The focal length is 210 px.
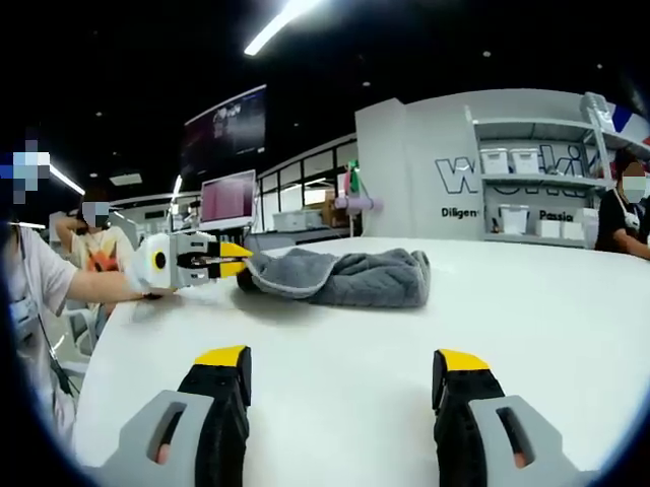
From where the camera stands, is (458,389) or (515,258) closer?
(458,389)

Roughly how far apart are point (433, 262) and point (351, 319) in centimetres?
33.7

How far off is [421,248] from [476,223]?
207.5 cm

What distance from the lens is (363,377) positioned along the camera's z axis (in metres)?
0.139

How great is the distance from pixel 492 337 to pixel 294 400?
0.595 ft

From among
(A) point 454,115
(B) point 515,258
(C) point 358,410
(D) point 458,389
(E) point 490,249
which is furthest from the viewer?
(A) point 454,115

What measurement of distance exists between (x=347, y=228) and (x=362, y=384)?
2892 mm

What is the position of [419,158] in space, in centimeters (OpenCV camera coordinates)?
(109.9, -128.8, 252.9)

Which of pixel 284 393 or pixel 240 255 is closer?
pixel 284 393

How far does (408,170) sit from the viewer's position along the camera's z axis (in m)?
2.651

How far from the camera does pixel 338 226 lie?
3043mm

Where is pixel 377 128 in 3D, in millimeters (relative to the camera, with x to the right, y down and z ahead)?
(564, -1815, 2663)

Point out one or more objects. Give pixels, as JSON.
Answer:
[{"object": "white counter", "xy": [528, 335]}]

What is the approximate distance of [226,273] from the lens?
0.871 feet

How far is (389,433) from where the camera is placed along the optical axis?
0.085 metres

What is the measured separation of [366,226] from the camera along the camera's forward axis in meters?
2.985

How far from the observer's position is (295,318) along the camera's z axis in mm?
250

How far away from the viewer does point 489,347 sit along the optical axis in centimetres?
14.2
